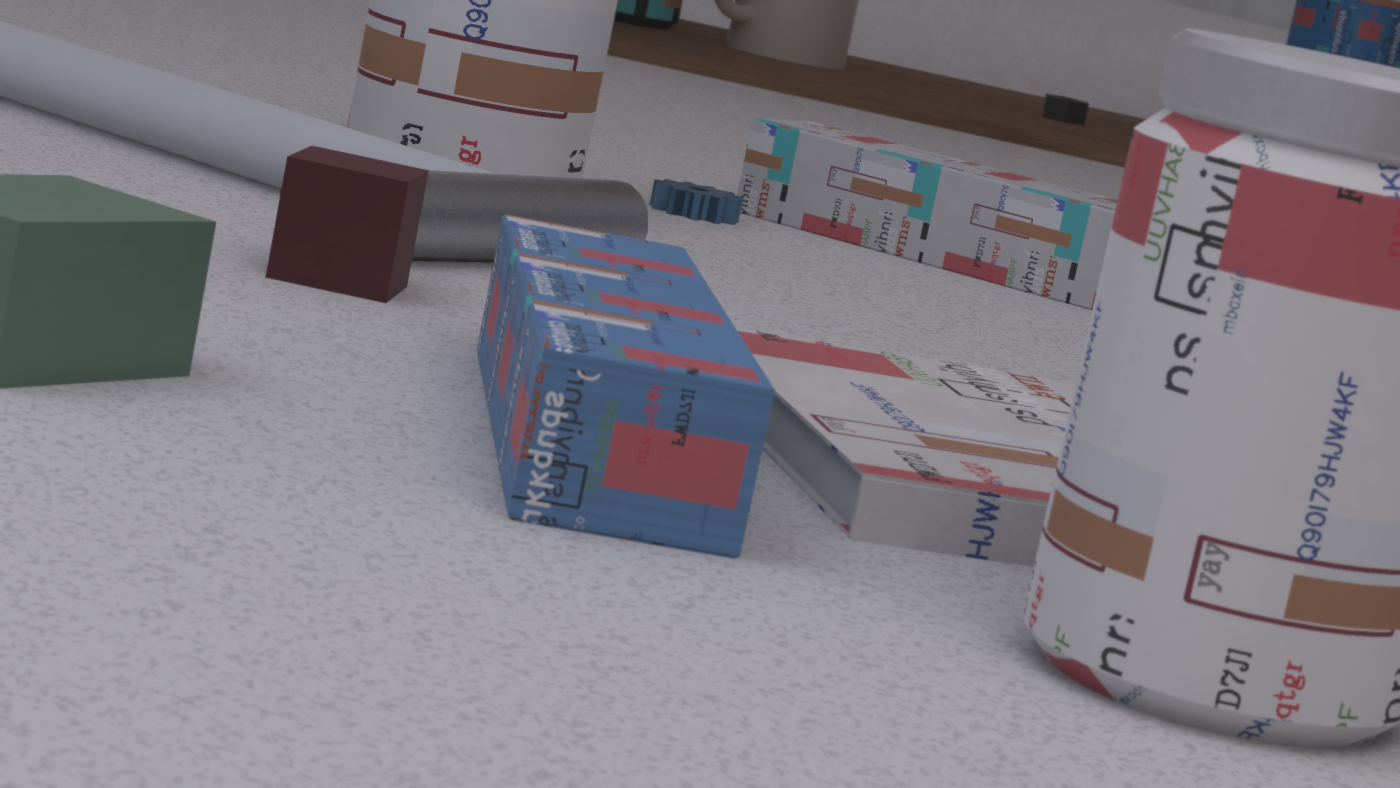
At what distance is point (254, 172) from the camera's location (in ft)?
3.316

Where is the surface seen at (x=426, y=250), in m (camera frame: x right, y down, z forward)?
(-0.080, -0.042, 0.920)

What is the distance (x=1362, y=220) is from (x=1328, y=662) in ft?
0.266

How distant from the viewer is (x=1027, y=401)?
0.810m

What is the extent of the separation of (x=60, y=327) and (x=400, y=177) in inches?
7.76

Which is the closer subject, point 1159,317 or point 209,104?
point 1159,317

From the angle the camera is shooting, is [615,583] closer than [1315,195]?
No

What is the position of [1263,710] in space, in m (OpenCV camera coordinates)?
(0.102, 0.058, 0.571)

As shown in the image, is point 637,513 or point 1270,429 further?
point 637,513

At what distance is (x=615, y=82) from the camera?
1648 millimetres

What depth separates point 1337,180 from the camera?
555 mm

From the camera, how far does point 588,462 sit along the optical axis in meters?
0.628

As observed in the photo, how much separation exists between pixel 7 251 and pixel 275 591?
14.0 cm

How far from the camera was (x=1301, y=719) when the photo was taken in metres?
0.572

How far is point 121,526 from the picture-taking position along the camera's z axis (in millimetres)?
564

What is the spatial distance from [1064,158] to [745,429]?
1.145 metres

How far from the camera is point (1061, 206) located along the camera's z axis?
44.62 inches

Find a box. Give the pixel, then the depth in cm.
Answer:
[928, 208], 116.1 cm
